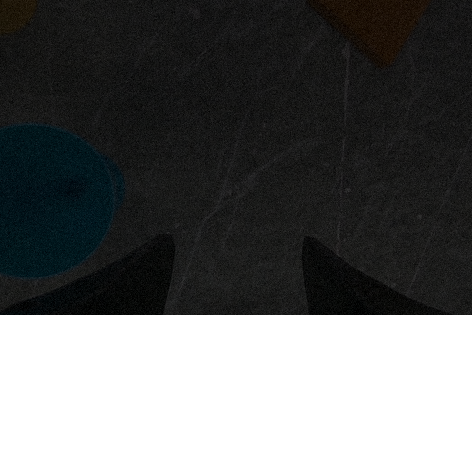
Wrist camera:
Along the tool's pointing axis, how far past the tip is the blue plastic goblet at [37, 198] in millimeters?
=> 85 mm or so.
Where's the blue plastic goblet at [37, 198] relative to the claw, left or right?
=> Pretty sure it's left.
